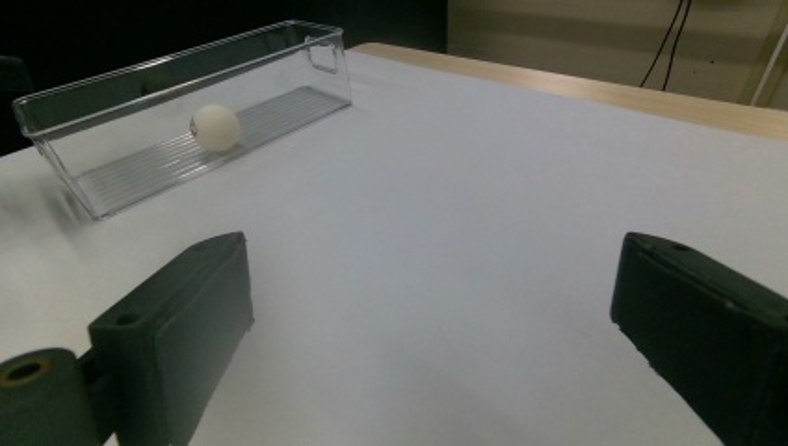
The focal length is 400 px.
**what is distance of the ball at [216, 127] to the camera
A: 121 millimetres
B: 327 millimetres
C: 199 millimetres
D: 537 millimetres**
B

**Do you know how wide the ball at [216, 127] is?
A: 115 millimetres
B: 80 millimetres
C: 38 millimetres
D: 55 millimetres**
C

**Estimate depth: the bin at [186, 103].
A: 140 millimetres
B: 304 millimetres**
B

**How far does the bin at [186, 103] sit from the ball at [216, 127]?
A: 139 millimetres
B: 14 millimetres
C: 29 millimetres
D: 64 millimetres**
C

